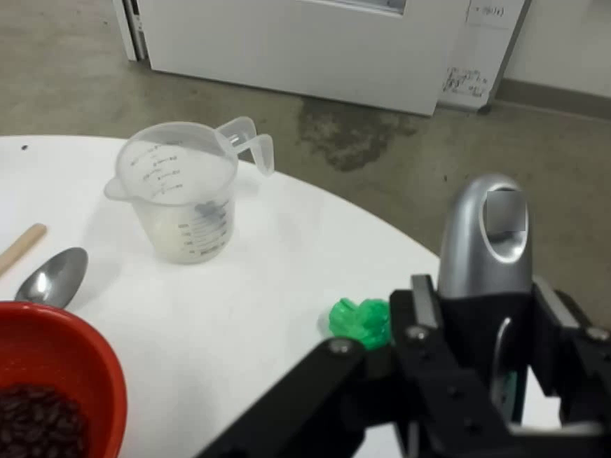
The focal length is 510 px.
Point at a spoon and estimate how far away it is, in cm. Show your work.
Position in the image: (51, 286)
Opposite edges: (41, 266), (72, 297)
Apparent span = sqrt((72 - 41)^2 + (297 - 266)^2) = 44 px
Physical span ≈ 3.2 cm
Depth = focal length * physical span / apparent span = 510 * 3.2 / 44 = 37.1 cm
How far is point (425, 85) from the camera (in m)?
1.698
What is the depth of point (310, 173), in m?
1.602
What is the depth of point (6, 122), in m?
1.502
